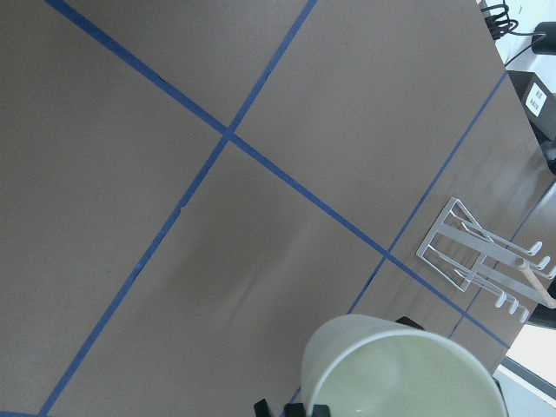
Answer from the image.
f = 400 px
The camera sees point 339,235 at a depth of 63cm.
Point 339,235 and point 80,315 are 37cm apart.
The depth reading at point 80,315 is 45cm.
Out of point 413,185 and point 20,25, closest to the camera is point 20,25.
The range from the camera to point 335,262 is 65cm.
